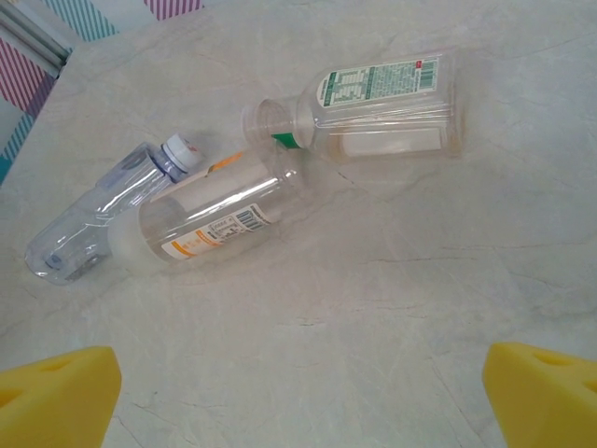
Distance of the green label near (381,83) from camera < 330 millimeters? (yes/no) Yes.
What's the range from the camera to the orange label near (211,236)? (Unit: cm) Roughly 27 centimeters.
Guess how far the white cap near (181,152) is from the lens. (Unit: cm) Roughly 32 centimeters.
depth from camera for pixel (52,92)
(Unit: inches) Roughly 22 inches.
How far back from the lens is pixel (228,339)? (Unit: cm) Roughly 27 centimeters.
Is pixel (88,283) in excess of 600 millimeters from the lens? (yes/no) No.
